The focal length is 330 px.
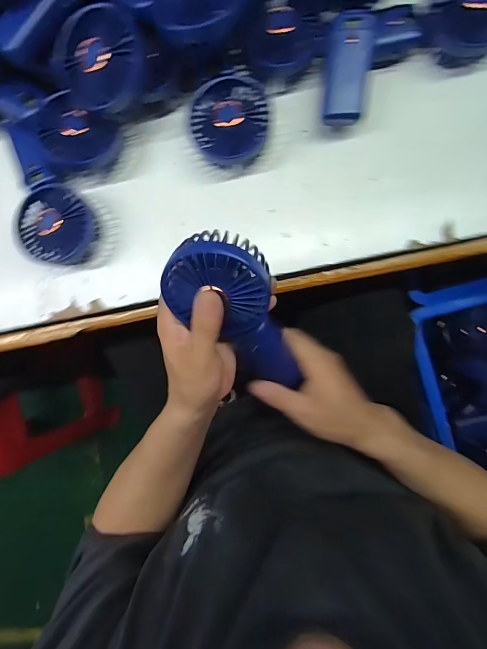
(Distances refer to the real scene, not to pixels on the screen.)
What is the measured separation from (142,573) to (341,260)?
34.3 cm

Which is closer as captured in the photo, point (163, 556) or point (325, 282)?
point (163, 556)

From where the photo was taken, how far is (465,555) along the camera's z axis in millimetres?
266

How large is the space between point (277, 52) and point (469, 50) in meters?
0.191

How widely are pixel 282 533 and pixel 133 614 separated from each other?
12.1cm

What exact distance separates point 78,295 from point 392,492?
0.407 meters

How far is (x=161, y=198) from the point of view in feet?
1.204

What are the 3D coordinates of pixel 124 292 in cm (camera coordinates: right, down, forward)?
(-14.3, -4.0, 38.5)

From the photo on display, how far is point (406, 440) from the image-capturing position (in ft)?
1.100

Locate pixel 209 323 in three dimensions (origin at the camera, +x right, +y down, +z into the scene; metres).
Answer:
(-0.026, -0.002, 0.251)

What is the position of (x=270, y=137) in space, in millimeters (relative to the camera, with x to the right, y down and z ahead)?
(30, -207, 353)

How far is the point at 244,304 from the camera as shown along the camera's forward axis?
0.833ft

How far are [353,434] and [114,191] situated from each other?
14.71 inches

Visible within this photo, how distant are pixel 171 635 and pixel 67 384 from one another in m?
1.181

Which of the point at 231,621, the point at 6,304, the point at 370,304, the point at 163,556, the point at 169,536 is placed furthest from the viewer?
the point at 370,304

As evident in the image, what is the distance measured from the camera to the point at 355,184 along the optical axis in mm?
366

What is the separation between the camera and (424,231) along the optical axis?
0.358 meters

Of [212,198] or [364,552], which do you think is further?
[212,198]

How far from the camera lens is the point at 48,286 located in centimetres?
38.7

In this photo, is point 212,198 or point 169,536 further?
point 212,198

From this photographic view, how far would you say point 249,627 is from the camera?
219 millimetres

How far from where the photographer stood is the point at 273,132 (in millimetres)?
351

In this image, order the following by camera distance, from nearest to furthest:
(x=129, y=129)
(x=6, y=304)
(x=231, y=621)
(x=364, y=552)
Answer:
(x=231, y=621)
(x=364, y=552)
(x=129, y=129)
(x=6, y=304)
